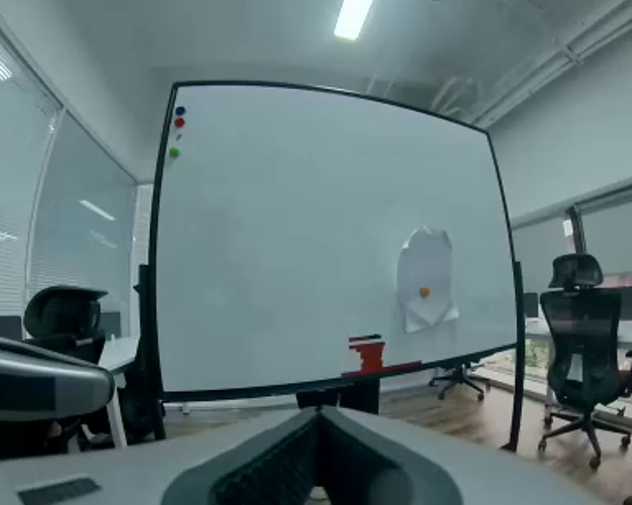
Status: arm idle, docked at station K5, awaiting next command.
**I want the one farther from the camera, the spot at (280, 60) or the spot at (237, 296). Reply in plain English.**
Depth comparison of the spot at (280, 60) and the spot at (237, 296): the farther is the spot at (280, 60).

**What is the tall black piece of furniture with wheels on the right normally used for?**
Sitting at a desk

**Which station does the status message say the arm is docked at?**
K5

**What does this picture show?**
An office with a large, mostly blank whiteboard on a stand, a sheet of white paper held on it by a magnet, and black office chairs on either side.

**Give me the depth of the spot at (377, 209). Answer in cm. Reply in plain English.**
The camera sees the spot at (377, 209) at a depth of 71.8 cm.

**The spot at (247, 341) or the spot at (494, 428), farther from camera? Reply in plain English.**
Comparing how far the spot at (247, 341) and the spot at (494, 428) are from the camera, the farther is the spot at (494, 428).

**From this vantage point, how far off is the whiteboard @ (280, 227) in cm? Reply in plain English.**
Measured from the camera, the whiteboard @ (280, 227) is 64.3 cm away.

